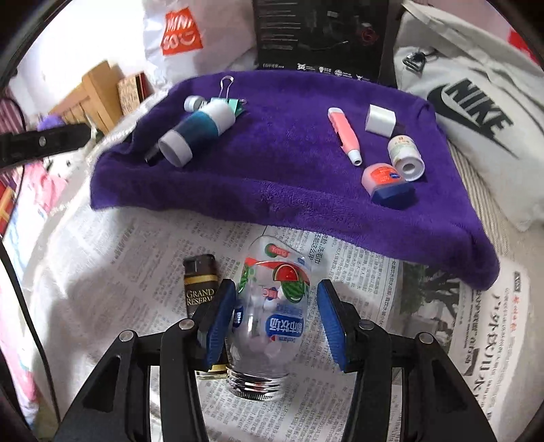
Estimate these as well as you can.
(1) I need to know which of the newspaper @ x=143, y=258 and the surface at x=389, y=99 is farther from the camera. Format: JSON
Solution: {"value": "surface at x=389, y=99"}
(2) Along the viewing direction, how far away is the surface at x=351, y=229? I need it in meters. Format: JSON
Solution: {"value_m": 0.120}
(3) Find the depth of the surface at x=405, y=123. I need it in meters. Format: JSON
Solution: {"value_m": 0.185}
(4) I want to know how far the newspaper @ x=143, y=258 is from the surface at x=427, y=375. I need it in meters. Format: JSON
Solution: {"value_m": 0.183}
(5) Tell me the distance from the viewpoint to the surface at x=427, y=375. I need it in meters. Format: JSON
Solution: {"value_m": 0.042}
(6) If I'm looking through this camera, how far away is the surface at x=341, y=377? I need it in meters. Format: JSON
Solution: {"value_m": 0.095}
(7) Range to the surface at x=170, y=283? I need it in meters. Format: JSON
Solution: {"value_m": 0.129}
